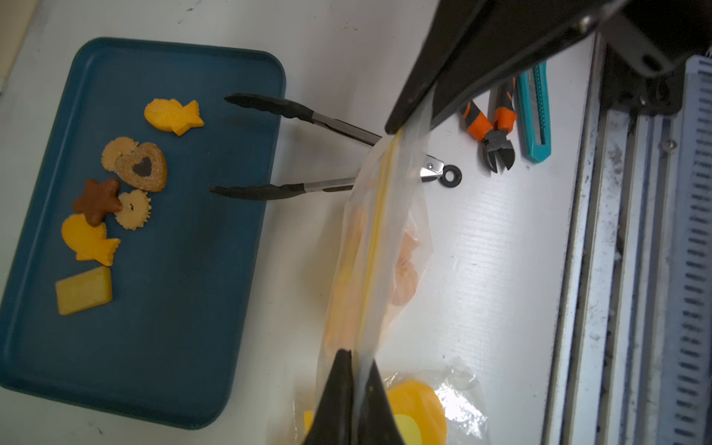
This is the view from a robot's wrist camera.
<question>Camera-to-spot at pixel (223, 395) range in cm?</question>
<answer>From where the picture was taken, the spot at pixel (223, 395) is about 24.8cm away.</answer>
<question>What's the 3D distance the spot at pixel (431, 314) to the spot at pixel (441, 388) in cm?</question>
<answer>distance from the spot at pixel (431, 314) to the spot at pixel (441, 388) is roughly 6.5cm</answer>
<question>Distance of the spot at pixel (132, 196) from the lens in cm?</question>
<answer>The camera is separated from the spot at pixel (132, 196) by 27.2cm.</answer>
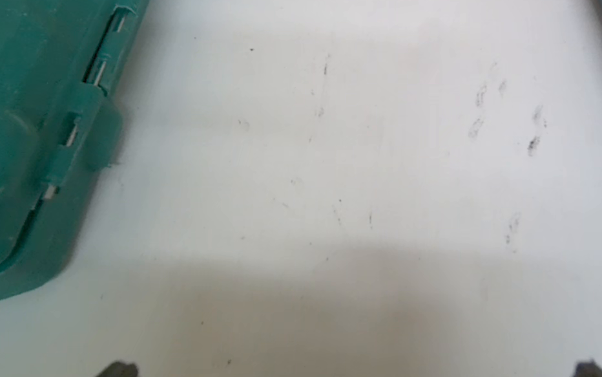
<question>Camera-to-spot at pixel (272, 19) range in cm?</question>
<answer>From where the picture was taken, the spot at pixel (272, 19) is about 20.8cm away.</answer>
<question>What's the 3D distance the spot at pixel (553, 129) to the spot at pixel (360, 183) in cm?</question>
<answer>distance from the spot at pixel (553, 129) to the spot at pixel (360, 183) is roughly 8.4cm</answer>
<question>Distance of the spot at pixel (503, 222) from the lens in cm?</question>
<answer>The camera is separated from the spot at pixel (503, 222) by 15.4cm.</answer>
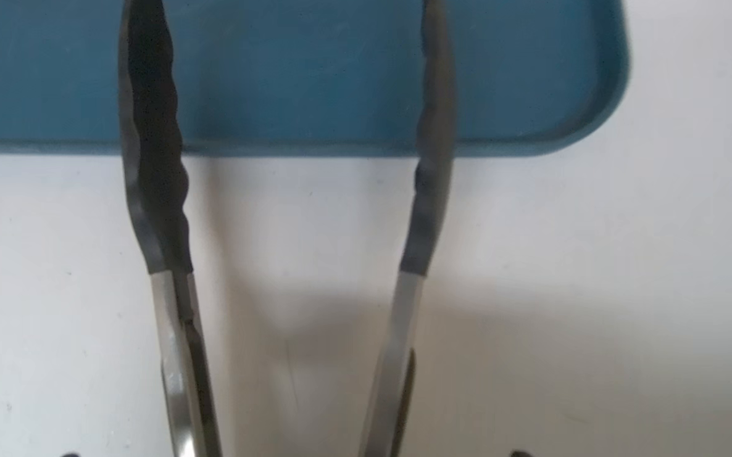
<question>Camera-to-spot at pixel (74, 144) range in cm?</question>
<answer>From where the picture was taken, the spot at pixel (74, 144) is about 14.9cm away.</answer>
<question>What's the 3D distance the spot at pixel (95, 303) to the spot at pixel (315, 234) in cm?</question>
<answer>distance from the spot at pixel (95, 303) to the spot at pixel (315, 234) is roughly 8.5cm</answer>
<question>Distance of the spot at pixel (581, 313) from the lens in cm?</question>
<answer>The camera is separated from the spot at pixel (581, 313) by 15.2cm.</answer>
